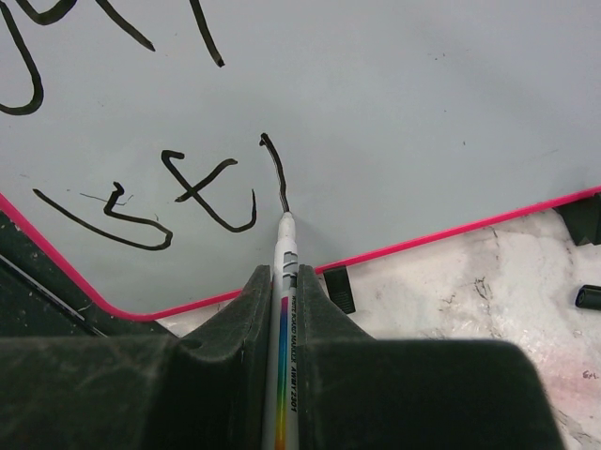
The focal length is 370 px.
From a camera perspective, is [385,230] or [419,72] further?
[385,230]

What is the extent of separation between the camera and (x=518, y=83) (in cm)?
16.3

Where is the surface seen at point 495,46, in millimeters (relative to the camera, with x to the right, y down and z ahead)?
(80, -75, 152)

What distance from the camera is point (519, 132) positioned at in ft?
0.58

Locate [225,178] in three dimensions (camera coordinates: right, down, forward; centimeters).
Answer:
(-3.7, -2.3, 17.5)

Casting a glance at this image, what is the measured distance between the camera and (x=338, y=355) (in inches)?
1.38

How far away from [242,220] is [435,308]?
125 mm

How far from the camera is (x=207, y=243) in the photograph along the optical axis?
0.646ft

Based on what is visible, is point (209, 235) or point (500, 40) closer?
point (500, 40)

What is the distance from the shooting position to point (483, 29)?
0.484ft

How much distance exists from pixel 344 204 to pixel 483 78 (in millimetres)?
85

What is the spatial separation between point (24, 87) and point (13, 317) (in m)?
0.20

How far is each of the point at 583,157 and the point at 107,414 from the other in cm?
23.5

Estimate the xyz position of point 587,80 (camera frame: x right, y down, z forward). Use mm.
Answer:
(129, -67, 166)

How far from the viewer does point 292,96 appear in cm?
15.5

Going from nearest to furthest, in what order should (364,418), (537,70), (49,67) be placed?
(364,418) → (49,67) → (537,70)

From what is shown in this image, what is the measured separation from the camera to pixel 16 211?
17.0 cm

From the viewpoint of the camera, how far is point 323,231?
20.1 centimetres

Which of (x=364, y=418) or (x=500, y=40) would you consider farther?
(x=500, y=40)

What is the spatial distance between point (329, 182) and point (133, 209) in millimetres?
97

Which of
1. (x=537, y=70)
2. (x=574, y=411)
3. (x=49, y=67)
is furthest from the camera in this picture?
(x=574, y=411)

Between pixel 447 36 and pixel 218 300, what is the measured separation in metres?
0.18

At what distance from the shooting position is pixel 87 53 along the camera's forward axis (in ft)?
0.45
